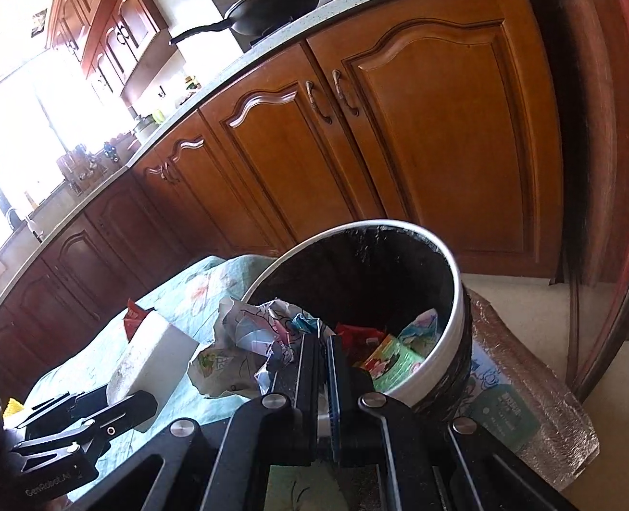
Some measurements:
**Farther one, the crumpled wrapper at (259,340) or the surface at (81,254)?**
surface at (81,254)

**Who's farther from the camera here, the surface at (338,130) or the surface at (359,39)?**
surface at (338,130)

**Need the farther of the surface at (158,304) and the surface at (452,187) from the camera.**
surface at (452,187)

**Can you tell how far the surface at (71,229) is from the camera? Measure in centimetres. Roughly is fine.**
117

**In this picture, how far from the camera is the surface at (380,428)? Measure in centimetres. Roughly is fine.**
7

